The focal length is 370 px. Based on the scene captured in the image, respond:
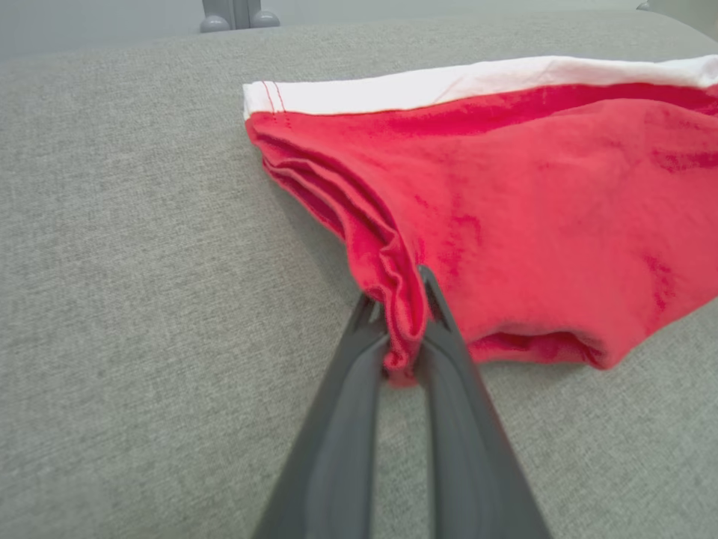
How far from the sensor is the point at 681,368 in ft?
0.507

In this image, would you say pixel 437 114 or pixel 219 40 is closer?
pixel 437 114

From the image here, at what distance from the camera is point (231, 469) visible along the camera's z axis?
12.0cm

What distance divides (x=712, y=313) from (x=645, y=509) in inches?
4.42

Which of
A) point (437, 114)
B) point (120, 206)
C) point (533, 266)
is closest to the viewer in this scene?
point (533, 266)

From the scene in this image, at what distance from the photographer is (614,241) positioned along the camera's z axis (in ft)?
0.547

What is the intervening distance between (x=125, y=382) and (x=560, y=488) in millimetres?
158

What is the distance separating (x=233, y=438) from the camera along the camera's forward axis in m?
0.125

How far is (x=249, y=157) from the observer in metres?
0.193

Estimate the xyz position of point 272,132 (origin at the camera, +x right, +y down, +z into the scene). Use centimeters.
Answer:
(-4.1, -6.5, 17.4)

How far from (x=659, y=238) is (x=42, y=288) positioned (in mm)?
276

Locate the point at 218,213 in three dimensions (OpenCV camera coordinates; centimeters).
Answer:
(-6.4, -2.6, 17.2)

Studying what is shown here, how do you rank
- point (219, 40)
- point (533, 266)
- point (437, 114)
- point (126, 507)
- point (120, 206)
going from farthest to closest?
point (219, 40), point (437, 114), point (120, 206), point (533, 266), point (126, 507)

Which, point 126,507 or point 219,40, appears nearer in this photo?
point 126,507

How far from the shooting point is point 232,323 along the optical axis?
145 millimetres

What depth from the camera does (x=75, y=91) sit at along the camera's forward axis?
0.211 m

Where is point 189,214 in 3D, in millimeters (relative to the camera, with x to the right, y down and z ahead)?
(-76, -25, 170)

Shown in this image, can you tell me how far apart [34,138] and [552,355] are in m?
0.269

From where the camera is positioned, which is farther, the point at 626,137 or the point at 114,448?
the point at 626,137

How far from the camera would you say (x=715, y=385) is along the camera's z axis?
15.2 cm

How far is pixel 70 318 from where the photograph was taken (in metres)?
0.140

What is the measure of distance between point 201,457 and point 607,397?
15.6cm
